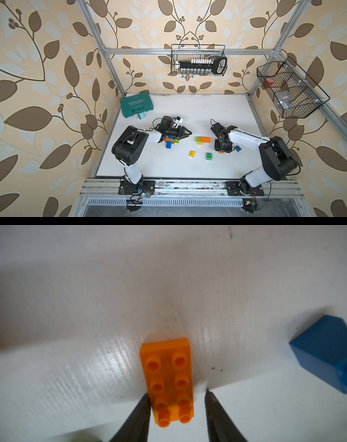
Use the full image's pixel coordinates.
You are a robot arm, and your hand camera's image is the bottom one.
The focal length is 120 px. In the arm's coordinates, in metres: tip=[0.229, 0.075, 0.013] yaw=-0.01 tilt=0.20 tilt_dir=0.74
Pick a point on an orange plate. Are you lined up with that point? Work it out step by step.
Orange plate: at (167, 360)
Where the gripper would land: (175, 400)
Error right in the image ≈ -0.007 m
Error up in the image ≈ 0.037 m
Image right, in the arm's axes = (cos(yaw), sin(yaw)) = (cos(-0.01), sin(-0.01)) = (1.000, -0.010)
Image up, in the arm's axes = (-sin(yaw), cos(yaw)) = (0.010, 1.000)
Move = error right × image right + error up × image up = -0.007 × (1.000, -0.010) + 0.037 × (0.010, 1.000) = (-0.007, 0.037) m
New position = tip + move = (0.229, 0.075) + (-0.007, 0.037) = (0.222, 0.112) m
Length of the move = √((-0.007)² + 0.037²) = 0.038 m
Lined up (within 0.02 m)? 0.038 ≥ 0.02, so no
